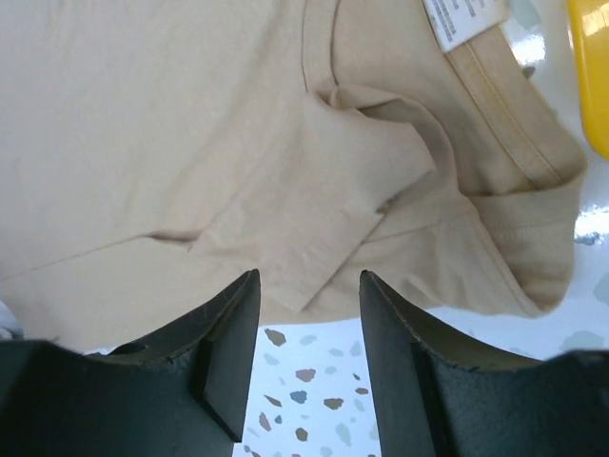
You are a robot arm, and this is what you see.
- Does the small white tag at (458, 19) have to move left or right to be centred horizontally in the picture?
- Left.
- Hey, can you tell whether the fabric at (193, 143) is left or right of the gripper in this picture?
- Left.
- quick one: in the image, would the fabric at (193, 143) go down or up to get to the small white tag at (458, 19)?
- Up.
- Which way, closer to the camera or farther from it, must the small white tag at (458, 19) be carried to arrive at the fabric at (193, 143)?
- Farther.
